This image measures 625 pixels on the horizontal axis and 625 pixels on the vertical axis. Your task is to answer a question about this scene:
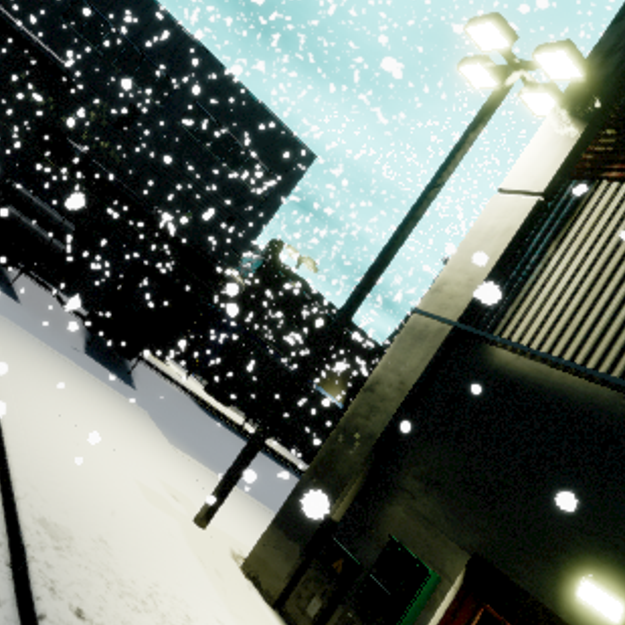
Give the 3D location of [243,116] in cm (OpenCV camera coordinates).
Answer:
(-394, -1111, 3520)

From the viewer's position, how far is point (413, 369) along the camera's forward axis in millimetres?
10537

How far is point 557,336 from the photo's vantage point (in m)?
9.48

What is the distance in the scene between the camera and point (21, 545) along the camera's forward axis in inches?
232

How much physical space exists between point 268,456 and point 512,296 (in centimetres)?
2474

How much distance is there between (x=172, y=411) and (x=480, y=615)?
53.9 ft

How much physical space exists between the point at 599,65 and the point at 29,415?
1096 centimetres

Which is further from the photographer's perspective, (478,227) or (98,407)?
(98,407)

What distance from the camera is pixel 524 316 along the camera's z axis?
10012 millimetres

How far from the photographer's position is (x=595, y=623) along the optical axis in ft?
24.4

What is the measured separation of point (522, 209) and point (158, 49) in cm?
2671

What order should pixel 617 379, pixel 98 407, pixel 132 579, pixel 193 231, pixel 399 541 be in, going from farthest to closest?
1. pixel 193 231
2. pixel 98 407
3. pixel 399 541
4. pixel 617 379
5. pixel 132 579

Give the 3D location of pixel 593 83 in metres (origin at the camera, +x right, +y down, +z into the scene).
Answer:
(4.60, -3.91, 11.44)

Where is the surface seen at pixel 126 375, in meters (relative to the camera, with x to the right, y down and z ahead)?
(-6.81, 2.20, 23.08)

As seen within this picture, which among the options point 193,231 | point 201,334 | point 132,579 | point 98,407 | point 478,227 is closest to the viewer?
point 132,579

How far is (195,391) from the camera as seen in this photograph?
34.0 m

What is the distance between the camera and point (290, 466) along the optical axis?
36.2 m

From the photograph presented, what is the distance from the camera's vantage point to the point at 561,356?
9.27 metres

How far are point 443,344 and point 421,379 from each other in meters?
0.62

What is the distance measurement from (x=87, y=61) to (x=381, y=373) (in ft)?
87.1

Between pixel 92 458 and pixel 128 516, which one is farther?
pixel 92 458

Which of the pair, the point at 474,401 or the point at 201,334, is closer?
the point at 474,401

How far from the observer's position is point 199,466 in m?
15.6
